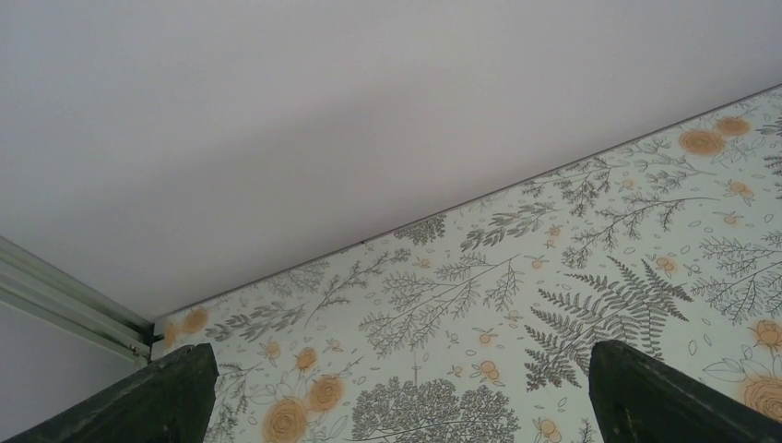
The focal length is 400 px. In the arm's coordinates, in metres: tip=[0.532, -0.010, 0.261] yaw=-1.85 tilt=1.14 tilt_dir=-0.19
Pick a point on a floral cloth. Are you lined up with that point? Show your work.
Floral cloth: pixel (416, 341)
Going straight down, the gripper lands: below the image
Error right in the image ≈ -0.036 m
Error up in the image ≈ 0.111 m
Image right, in the arm's axes = (cos(yaw), sin(yaw)) = (cos(-1.85), sin(-1.85)) = (-0.276, -0.961)
Image up, in the arm's axes = (-sin(yaw), cos(yaw)) = (0.961, -0.276)
Move = error right * image right + error up * image up = -0.036 * (-0.276, -0.961) + 0.111 * (0.961, -0.276) = (0.117, 0.004) m
Target = tip + move = (0.532, -0.010) + (0.117, 0.004) = (0.649, -0.006) m
Length of the move = sqrt(0.117^2 + 0.004^2) = 0.117 m
Lined up (within 0.02 m)? 0.117 >= 0.02, so no
